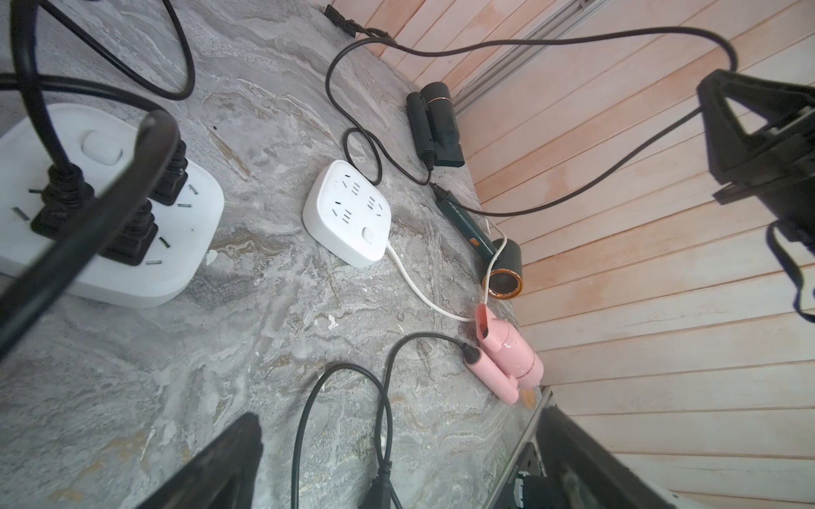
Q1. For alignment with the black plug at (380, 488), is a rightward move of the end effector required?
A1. no

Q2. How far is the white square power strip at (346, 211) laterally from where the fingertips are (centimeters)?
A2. 5.6 cm left, roughly.

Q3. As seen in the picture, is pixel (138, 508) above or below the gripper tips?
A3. In the picture, pixel (138, 508) is below the gripper tips.

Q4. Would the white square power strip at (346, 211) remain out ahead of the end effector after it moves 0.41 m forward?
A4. no

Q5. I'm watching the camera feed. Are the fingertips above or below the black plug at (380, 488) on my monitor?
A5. In the image, the fingertips are above the black plug at (380, 488).

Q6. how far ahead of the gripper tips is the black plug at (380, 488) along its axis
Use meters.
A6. Around 0.073 m forward.

